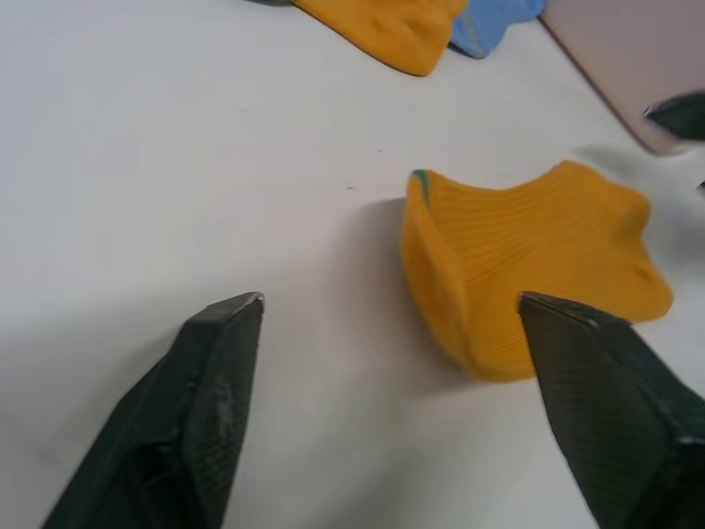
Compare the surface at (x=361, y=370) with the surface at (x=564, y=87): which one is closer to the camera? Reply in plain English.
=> the surface at (x=361, y=370)
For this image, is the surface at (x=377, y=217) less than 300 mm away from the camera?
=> Yes
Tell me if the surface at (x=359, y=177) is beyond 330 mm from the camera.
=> No
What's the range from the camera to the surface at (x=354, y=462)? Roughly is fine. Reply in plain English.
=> The camera is 109 mm from the surface at (x=354, y=462).
